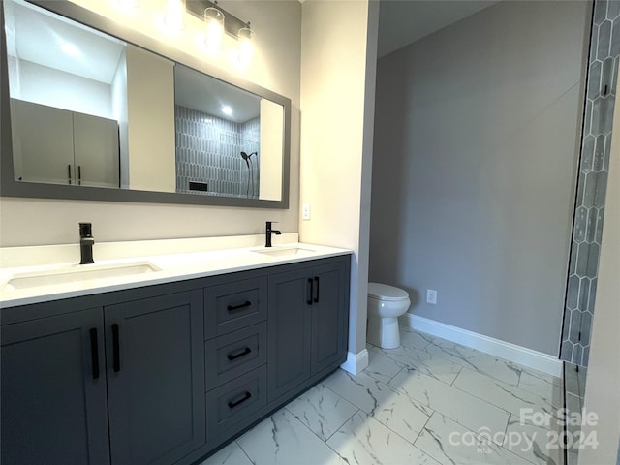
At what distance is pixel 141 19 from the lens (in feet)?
4.15

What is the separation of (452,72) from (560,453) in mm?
2452

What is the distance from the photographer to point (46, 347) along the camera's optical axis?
0.71 m

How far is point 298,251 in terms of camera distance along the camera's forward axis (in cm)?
175

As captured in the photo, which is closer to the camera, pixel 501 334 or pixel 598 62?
pixel 598 62

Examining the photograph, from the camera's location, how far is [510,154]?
1.87 meters

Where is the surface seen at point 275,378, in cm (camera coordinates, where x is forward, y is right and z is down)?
(131, -17, 73)

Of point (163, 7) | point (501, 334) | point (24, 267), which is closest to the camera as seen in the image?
point (24, 267)

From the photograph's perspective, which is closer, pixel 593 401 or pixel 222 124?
pixel 593 401

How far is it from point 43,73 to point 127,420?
1.36 meters

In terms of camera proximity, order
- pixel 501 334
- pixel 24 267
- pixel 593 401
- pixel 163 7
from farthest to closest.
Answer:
pixel 501 334, pixel 163 7, pixel 24 267, pixel 593 401

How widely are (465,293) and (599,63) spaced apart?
1640 millimetres

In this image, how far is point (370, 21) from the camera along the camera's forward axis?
1.57m

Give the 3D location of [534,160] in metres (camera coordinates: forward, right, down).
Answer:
(1.78, 1.51, -0.49)

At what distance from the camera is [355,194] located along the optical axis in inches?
65.9

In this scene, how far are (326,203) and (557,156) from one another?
151cm

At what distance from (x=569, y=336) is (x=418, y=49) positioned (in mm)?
2439

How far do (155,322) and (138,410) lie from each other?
29 cm

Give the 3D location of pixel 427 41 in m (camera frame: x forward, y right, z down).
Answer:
(2.23, 1.00, -1.62)

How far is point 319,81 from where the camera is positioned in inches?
73.0

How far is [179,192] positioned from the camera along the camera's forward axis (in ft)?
4.73

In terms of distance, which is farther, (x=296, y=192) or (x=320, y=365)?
(x=296, y=192)

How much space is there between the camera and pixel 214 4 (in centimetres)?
149
